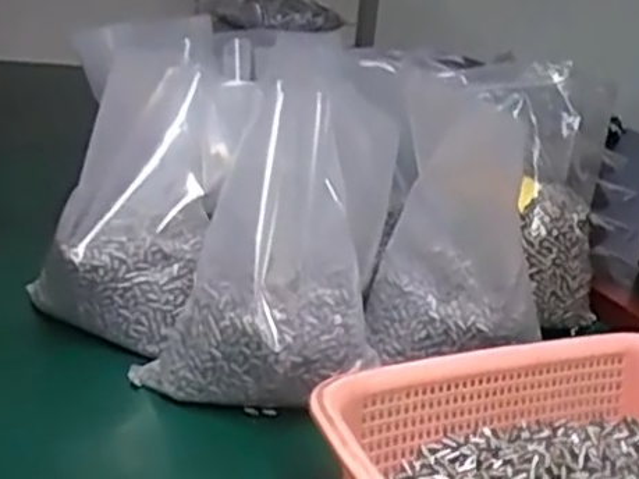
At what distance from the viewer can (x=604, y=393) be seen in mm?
570

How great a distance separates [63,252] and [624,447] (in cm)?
39.2

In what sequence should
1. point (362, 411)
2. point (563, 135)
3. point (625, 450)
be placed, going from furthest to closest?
point (563, 135)
point (625, 450)
point (362, 411)

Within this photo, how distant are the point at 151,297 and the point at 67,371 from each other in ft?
0.359

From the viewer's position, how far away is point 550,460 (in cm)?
48.0

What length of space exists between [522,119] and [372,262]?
0.187 metres

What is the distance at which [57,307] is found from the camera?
0.648 m

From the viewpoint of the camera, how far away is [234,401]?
0.557 metres

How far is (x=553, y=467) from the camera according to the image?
47.4 centimetres

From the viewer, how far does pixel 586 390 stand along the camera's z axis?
1.847 feet

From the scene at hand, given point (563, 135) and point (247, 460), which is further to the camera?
point (563, 135)

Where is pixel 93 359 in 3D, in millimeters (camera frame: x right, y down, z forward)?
(-171, 91, 648)

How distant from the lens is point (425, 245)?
644 millimetres

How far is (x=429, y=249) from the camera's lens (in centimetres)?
64.2

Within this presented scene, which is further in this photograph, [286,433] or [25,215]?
[25,215]

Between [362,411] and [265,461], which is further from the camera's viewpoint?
[265,461]

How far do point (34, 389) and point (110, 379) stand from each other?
0.257 ft

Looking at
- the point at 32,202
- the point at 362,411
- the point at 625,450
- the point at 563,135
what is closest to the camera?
the point at 362,411

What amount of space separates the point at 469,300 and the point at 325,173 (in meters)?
0.142

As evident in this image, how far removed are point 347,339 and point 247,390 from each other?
72mm

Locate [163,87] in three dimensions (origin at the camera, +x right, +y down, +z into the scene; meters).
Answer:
(-0.107, -0.105, 0.587)

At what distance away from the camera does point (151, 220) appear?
627 mm

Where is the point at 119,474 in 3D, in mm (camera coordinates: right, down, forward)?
(-151, 177, 647)
